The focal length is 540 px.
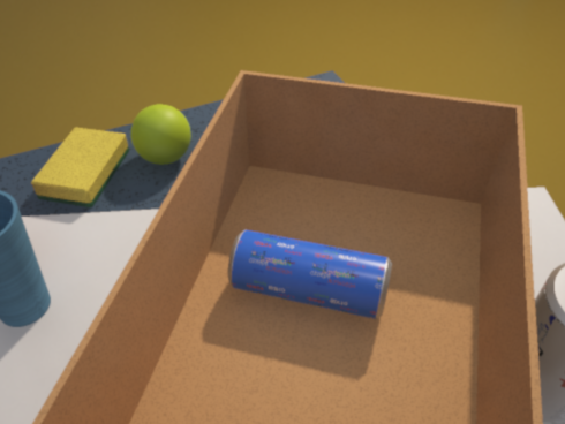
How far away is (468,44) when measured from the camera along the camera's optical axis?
6.681 feet

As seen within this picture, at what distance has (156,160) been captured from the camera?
0.591 m

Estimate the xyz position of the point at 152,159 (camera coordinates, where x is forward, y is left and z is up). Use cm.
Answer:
(59.0, 14.3, 5.8)

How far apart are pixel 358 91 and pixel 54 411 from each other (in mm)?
372

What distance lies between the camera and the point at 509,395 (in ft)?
1.100

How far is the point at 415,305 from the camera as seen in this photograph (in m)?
0.477

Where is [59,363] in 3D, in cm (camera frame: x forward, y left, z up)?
(43.8, 18.6, -12.6)

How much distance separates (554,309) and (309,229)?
24.5 cm

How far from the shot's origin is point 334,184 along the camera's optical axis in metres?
0.589

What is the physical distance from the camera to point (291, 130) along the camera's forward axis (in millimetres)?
564

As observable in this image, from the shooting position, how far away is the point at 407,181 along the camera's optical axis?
1.875 ft

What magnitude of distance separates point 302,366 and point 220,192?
186 millimetres

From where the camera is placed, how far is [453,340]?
45.2cm

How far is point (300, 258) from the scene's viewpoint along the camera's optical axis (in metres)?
0.447

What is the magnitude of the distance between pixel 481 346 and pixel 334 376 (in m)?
0.120

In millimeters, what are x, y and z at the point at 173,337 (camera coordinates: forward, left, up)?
(453, 93, -107)

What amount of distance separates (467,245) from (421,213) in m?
0.057

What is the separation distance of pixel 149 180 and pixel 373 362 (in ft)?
1.044
